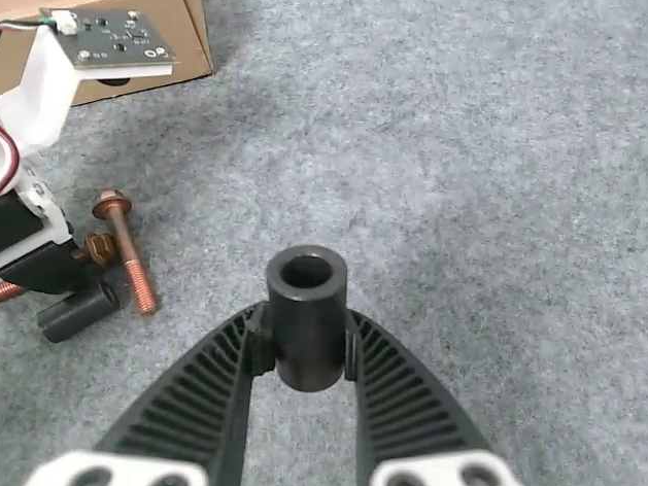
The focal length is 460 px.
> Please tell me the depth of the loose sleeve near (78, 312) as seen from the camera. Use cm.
23.3
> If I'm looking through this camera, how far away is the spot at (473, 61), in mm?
304
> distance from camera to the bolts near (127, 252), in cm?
25.1
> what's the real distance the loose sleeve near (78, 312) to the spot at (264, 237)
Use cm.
9.9
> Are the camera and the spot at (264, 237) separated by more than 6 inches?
yes
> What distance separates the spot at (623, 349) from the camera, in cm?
22.1
